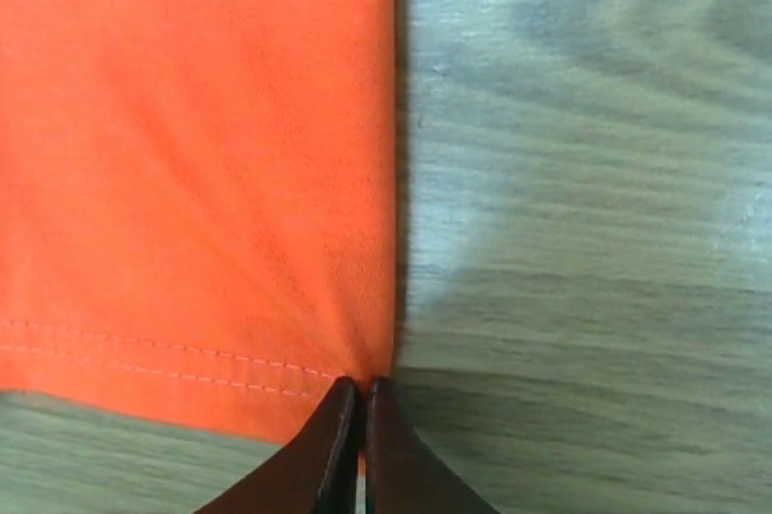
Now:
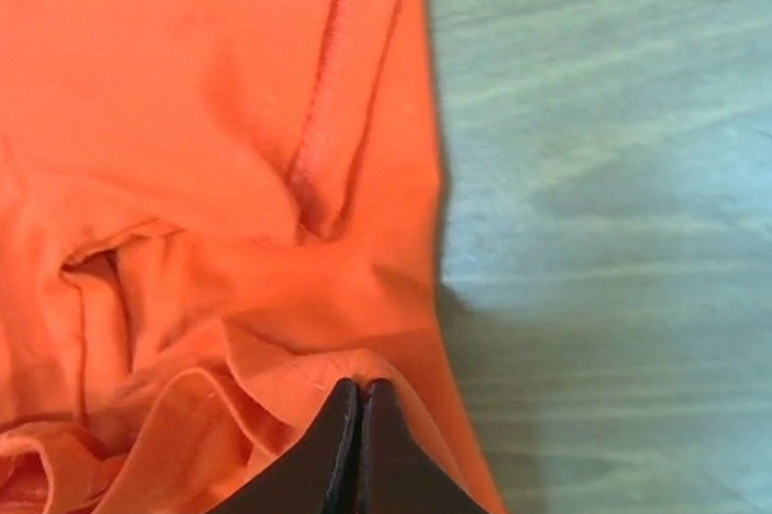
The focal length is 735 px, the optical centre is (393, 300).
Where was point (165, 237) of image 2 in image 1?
out of view
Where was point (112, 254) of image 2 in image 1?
out of view
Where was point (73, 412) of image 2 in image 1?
out of view
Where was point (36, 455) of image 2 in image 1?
out of view
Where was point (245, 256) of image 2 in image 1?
out of view
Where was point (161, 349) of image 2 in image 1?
out of view
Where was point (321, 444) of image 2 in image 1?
on the gripper
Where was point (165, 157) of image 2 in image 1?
out of view
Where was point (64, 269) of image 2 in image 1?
out of view
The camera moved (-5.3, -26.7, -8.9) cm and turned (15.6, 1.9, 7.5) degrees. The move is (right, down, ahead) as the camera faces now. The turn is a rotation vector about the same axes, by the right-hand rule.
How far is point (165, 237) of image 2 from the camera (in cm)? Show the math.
Match in image 1: out of view, so can't triangulate
Depth ≈ 22.1 cm
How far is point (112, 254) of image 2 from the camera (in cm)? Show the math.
Match in image 1: out of view, so can't triangulate
Depth ≈ 23.1 cm
